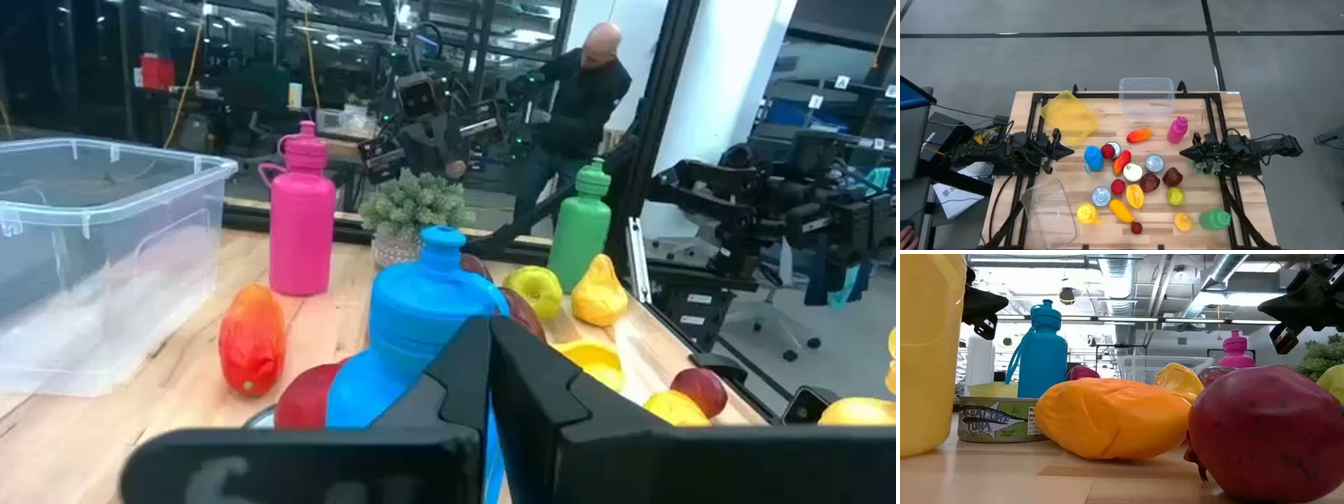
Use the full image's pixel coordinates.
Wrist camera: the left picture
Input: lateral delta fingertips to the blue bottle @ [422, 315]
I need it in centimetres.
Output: Approximately 1.8 centimetres to the left.
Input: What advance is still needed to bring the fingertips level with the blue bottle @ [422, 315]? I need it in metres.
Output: 0.014 metres or so.
